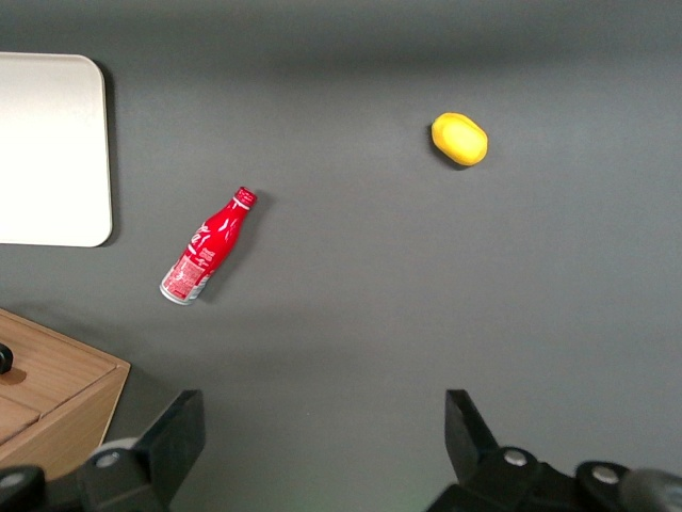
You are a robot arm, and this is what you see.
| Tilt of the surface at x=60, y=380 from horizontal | 88 deg |
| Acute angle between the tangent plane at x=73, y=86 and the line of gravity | 90 deg |
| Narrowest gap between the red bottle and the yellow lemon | 25.0 cm |
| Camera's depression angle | 81 deg |
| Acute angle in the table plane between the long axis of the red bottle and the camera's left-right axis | 52 deg |
